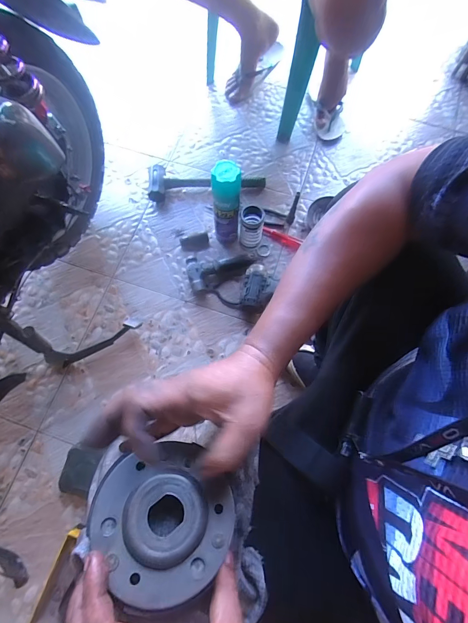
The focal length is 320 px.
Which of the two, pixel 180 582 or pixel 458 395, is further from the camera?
pixel 458 395

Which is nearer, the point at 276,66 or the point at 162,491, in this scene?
the point at 162,491

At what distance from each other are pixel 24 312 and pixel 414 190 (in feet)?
2.881

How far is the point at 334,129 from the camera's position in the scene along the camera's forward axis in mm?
998

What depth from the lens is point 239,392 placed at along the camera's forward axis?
254 millimetres

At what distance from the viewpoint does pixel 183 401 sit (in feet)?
0.796

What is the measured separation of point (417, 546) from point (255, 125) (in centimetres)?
112.3

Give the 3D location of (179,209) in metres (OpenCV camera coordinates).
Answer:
(-0.157, -0.294, 0.914)

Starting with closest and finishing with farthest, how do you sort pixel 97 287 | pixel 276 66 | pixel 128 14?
1. pixel 97 287
2. pixel 128 14
3. pixel 276 66

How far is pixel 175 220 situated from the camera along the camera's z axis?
35.31 inches

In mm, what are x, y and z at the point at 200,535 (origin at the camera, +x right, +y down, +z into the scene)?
(-26, 174, 245)

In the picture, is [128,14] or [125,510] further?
[128,14]

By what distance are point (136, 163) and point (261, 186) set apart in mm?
410

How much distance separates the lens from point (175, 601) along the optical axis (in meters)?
0.225

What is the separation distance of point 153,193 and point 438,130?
93.9cm

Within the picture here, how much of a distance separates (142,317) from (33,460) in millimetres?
396

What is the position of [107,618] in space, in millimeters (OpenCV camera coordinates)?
(-80, 196, 202)

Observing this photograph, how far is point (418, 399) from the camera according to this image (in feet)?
0.997

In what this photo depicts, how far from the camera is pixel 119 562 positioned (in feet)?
0.759

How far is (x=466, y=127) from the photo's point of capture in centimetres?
103.5

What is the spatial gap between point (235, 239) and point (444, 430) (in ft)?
2.348

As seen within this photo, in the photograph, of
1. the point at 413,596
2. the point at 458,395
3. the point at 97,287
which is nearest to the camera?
the point at 413,596

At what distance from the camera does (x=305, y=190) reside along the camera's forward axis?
0.948 m
